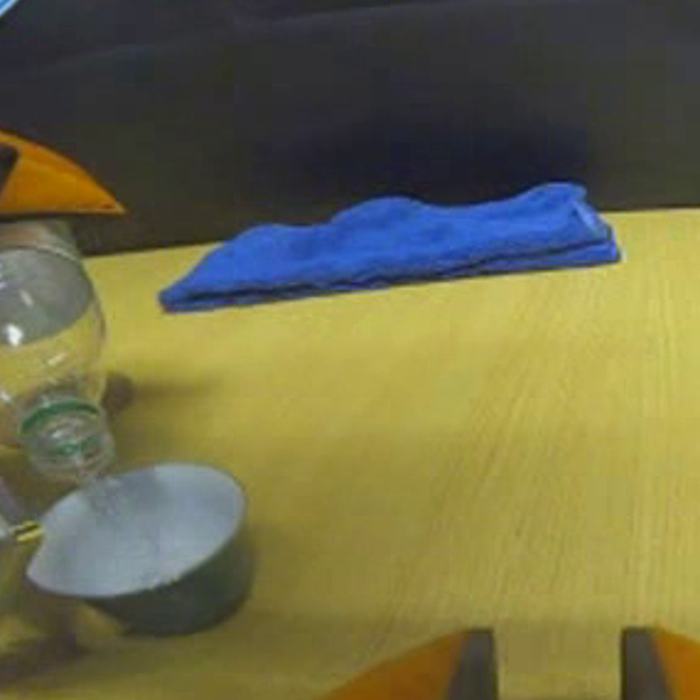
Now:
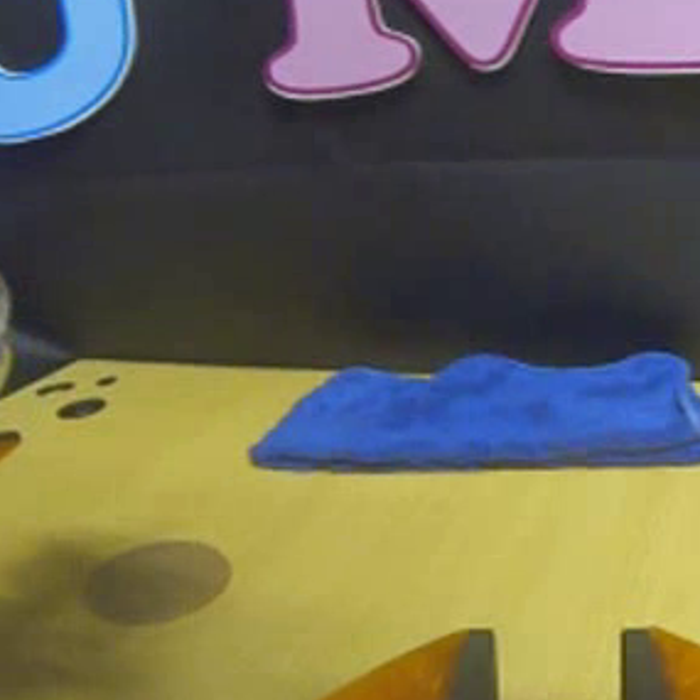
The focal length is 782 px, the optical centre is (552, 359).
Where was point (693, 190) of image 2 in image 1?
[566, 24]
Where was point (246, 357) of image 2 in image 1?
[161, 230]
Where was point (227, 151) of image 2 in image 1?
[130, 29]
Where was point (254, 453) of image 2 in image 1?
[165, 296]
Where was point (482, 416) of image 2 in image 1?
[385, 248]
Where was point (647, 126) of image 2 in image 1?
out of view
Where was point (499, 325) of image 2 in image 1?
[397, 172]
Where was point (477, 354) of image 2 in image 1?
[379, 205]
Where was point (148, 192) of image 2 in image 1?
[63, 85]
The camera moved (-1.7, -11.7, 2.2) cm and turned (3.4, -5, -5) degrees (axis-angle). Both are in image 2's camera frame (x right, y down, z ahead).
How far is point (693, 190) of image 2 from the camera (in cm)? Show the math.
Same point in image 1: (566, 24)
Lens distortion: too large to triangulate
Depth ≈ 54.1 cm
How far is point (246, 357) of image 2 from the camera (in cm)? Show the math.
Same point in image 1: (161, 230)
Lens distortion: too large to triangulate
Depth ≈ 68.8 cm
